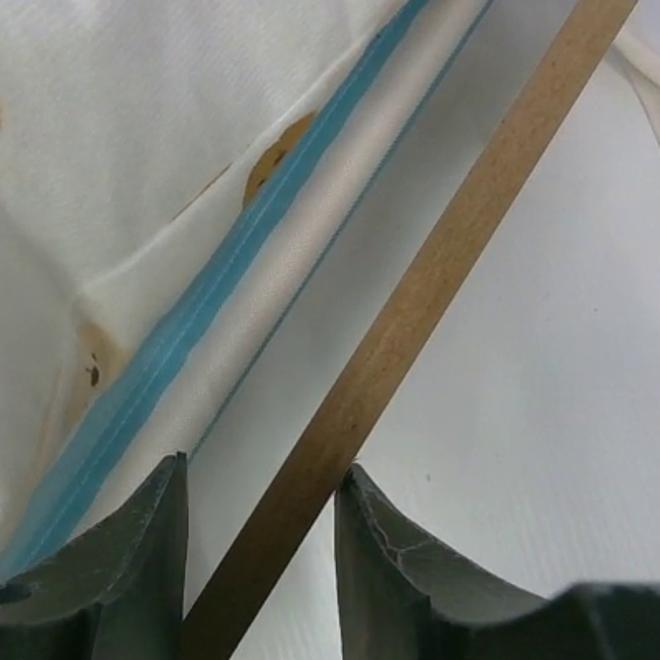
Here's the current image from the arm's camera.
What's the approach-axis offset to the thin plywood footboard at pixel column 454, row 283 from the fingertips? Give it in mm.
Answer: 25
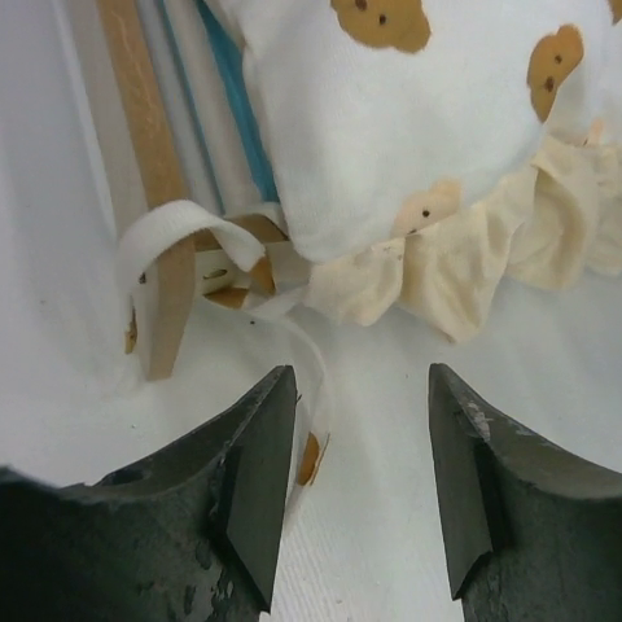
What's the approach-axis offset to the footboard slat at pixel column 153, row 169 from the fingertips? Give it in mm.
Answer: 51
